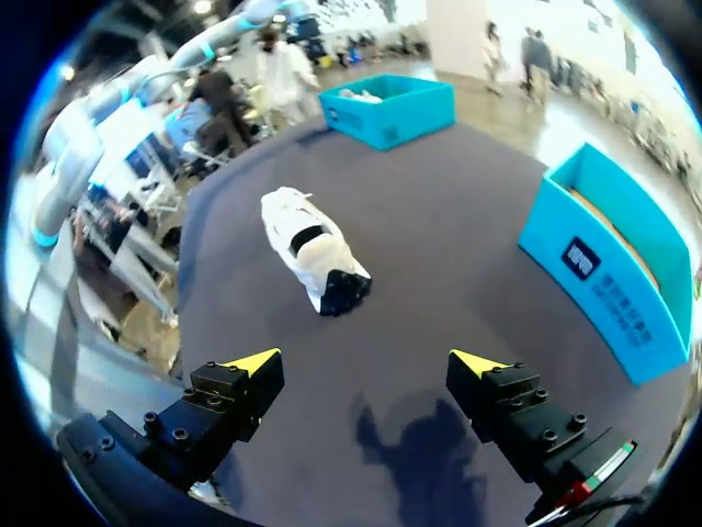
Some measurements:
> Tell me how far into the scene the surface at [216, 178] sits, measured from the camera. Use centimeters.
~74.6 centimetres
> What distance separates the surface at [325, 339] from the camera, in centimeters?
~31.3 centimetres
> Find the depth of the surface at [270, 432]. Use centimeters.
~24.5 centimetres
> Please tell me the depth of the surface at [493, 104] as seen from the camera. Use centimeters.
~257.0 centimetres
